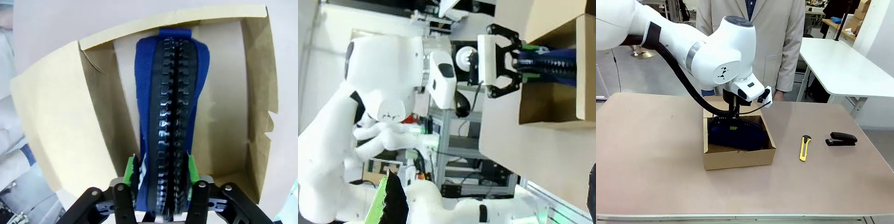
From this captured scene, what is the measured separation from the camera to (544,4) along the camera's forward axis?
27.27 inches

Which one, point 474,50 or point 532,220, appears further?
point 532,220

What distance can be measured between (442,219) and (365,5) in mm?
6001

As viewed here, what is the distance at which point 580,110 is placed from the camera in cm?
52.8

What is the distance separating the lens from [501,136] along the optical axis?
1.062 meters

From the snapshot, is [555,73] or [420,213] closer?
[555,73]

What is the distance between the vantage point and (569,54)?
607 millimetres

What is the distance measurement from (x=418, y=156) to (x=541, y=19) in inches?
92.97

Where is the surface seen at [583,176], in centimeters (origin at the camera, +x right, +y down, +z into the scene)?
(26.3, 13.1, 64.2)

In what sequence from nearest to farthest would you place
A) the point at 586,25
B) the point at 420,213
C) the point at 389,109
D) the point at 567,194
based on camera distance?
the point at 586,25 < the point at 389,109 < the point at 567,194 < the point at 420,213

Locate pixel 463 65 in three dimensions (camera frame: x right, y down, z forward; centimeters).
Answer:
(2.6, -7.3, 54.7)

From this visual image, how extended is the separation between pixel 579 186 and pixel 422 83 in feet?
1.203

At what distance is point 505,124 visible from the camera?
3.437 ft

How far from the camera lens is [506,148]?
40.21 inches

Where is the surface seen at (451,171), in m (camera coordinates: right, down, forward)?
(0.031, 0.514, 2.985)

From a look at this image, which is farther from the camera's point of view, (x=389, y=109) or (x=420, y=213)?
(x=420, y=213)

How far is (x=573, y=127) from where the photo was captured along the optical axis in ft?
1.980

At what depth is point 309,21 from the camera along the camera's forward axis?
5.854 m

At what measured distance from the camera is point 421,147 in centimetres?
253.0

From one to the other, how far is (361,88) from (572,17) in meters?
0.387

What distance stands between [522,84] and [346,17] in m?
6.057

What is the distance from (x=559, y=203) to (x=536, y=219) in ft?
0.404

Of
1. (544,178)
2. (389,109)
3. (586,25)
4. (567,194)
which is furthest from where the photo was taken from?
(544,178)
